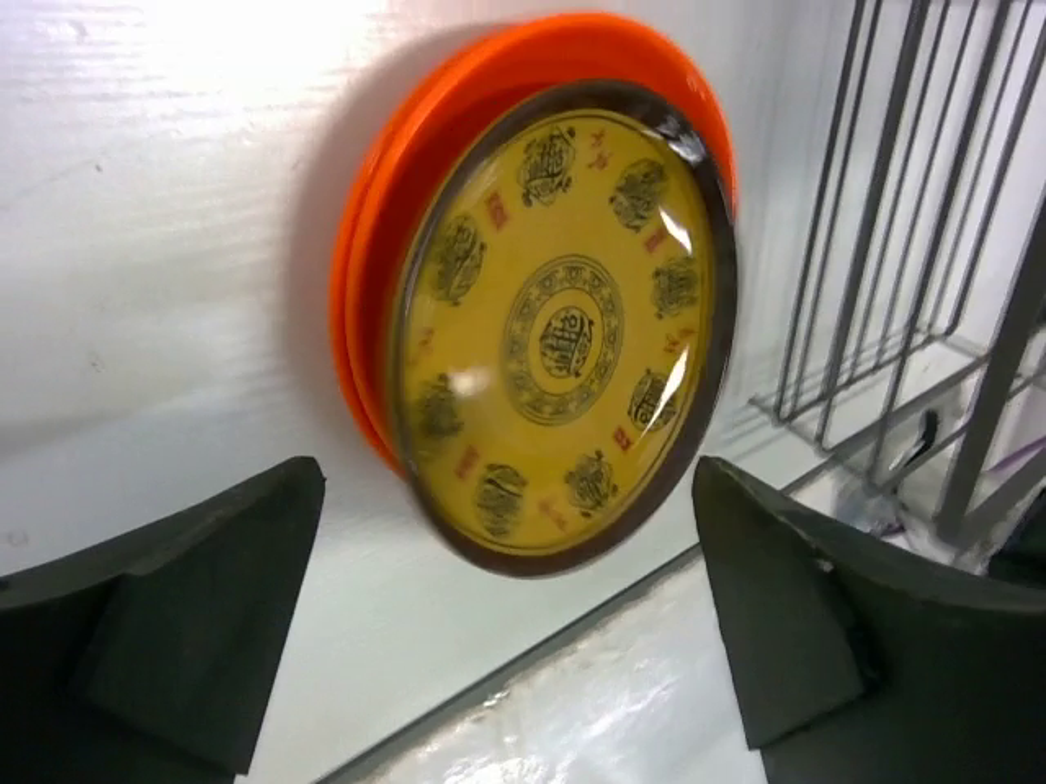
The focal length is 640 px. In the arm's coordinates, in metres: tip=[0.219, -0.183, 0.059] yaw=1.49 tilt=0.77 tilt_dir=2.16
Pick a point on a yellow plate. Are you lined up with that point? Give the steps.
Yellow plate: pixel (564, 327)
Going straight down, the gripper lands at: (428, 417)
Gap right in the picture ~ 0.052 m
Gap up in the picture ~ 0.014 m
Picture right, in the arm's axes = (cos(yaw), sin(yaw)) = (cos(1.49), sin(1.49)) = (0.081, 0.997)
Picture up, in the arm's axes = (-sin(yaw), cos(yaw)) = (-0.997, 0.081)
Move = gap right * picture right + gap up * picture up = 0.052 * (0.081, 0.997) + 0.014 * (-0.997, 0.081) = (-0.010, 0.053) m
New position = tip + move = (0.219, -0.183) + (-0.010, 0.053) = (0.209, -0.130) m
Distance to move = sqrt((-0.010)**2 + 0.053**2) = 0.054 m
Lined up (within 0.02 m)? 0.054 >= 0.02, so no
